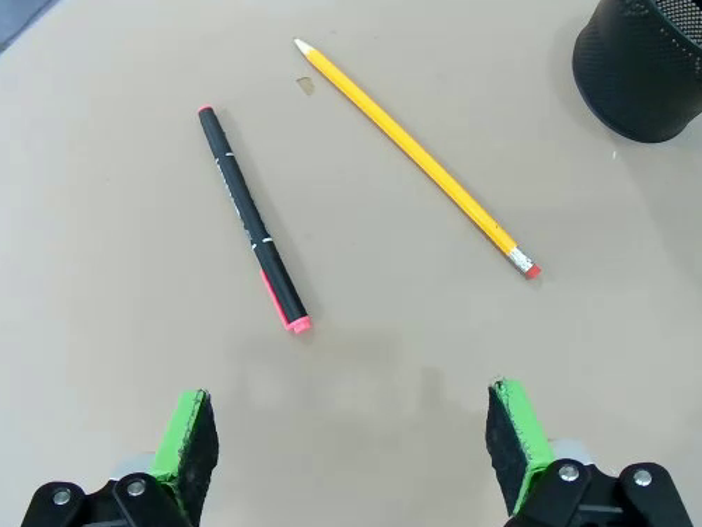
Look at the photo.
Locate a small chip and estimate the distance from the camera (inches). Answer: (x=304, y=84), 11 in
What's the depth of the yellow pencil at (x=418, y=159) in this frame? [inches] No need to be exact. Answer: It's about 10 in away.
